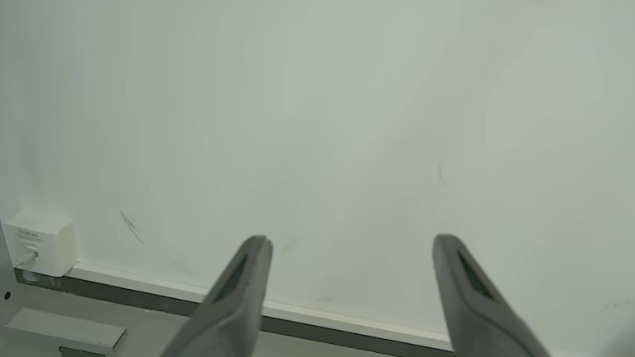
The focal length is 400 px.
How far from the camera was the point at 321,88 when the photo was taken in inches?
21.43

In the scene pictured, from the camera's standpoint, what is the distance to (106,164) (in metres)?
0.63

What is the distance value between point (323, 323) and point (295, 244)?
0.545 ft

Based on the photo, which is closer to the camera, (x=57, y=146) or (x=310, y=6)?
(x=310, y=6)

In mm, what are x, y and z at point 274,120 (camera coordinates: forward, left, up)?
(570, 60, 80)

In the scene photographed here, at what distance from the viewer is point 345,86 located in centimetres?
54.0

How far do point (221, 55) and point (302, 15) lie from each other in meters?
0.12

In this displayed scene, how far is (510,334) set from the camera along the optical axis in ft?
0.23

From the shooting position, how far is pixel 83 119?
0.61 meters

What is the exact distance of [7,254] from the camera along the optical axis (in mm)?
557

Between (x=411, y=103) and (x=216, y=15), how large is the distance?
0.894 ft

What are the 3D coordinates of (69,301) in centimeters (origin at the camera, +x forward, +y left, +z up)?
(71.5, 44.6, -22.1)

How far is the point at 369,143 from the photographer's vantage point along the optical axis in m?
0.56

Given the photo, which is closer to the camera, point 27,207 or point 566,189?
point 566,189

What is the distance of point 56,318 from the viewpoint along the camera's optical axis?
593 millimetres

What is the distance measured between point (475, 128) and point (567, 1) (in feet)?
0.59

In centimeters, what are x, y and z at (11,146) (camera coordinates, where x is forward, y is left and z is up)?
(63.7, 47.3, 5.0)

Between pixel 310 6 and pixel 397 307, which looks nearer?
pixel 310 6

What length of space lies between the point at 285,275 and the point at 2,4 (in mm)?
551

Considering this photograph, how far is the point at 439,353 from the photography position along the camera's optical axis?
0.69 metres

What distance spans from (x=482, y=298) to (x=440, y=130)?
0.49 metres
